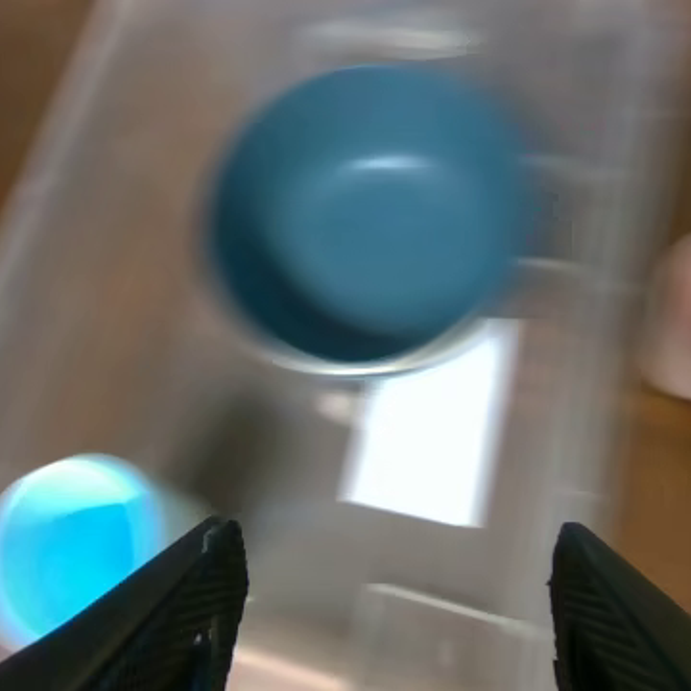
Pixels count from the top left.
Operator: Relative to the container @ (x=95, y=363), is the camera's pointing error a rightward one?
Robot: yes
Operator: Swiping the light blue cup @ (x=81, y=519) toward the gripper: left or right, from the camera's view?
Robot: right
